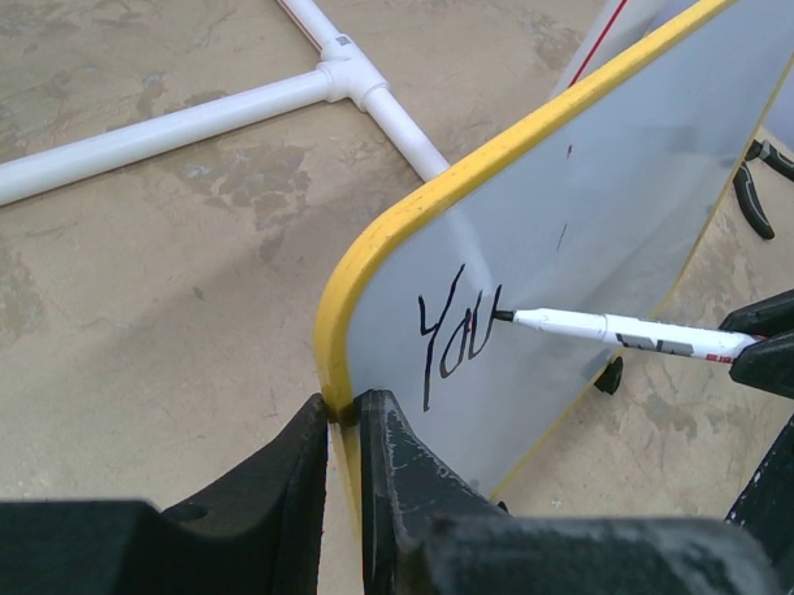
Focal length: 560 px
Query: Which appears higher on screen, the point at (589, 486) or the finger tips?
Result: the finger tips
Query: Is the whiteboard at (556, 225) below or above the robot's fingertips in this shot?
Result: above
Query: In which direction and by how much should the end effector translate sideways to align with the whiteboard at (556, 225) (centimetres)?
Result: 6.3 centimetres right
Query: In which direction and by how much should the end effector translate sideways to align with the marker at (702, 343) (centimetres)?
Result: 10.8 centimetres right
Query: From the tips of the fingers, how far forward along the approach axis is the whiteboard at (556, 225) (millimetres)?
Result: 58 millimetres
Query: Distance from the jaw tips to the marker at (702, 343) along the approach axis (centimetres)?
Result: 2.7 centimetres
